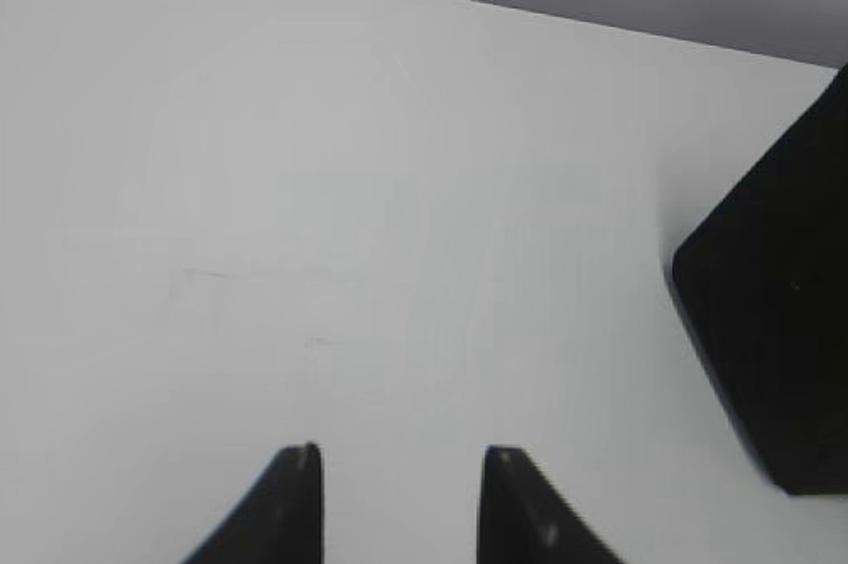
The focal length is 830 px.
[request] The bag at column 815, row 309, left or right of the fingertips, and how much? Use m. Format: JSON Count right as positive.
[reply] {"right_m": 0.180}
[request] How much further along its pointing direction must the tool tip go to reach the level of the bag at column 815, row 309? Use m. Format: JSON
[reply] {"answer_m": 0.234}
